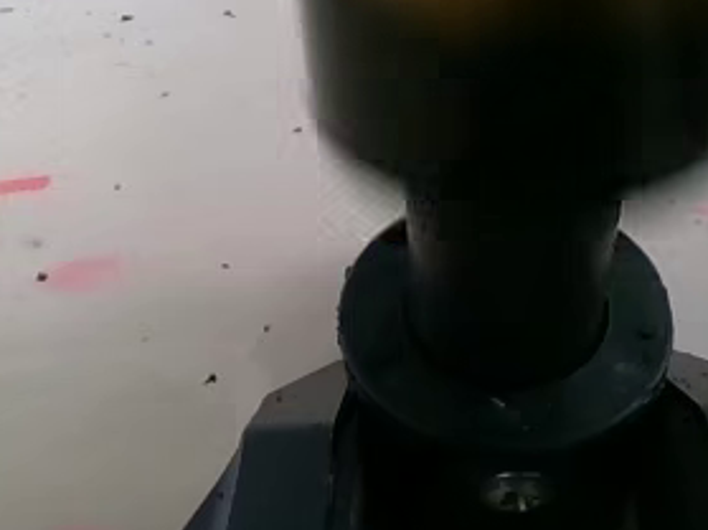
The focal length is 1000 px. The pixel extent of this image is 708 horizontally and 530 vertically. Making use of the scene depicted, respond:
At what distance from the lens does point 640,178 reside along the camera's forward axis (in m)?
0.06

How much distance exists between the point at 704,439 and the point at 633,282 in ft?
0.05

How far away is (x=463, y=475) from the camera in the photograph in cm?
7.7

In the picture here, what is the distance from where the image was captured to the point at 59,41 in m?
0.15

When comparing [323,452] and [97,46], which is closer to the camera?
[323,452]

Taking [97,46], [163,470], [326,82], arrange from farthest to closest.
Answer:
[97,46] > [163,470] > [326,82]

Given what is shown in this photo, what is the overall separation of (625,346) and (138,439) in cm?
5.2

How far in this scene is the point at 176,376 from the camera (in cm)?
11.0

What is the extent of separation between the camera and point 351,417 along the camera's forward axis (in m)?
0.08

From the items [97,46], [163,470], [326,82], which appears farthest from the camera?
[97,46]

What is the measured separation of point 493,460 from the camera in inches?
2.96

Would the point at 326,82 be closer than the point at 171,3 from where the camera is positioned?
Yes

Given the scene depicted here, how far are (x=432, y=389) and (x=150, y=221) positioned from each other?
59 mm

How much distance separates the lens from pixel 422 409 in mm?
77

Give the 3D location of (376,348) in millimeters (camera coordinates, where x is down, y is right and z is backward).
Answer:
(7, 2, -82)

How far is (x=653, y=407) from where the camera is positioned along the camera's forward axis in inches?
3.29

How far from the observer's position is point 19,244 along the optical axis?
0.408 feet

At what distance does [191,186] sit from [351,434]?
0.190 feet

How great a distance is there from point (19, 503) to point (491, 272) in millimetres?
58

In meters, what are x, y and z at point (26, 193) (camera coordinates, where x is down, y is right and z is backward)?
(-0.009, -0.042, -0.130)

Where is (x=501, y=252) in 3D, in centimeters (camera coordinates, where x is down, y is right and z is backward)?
(-0.1, 1.0, -7.0)
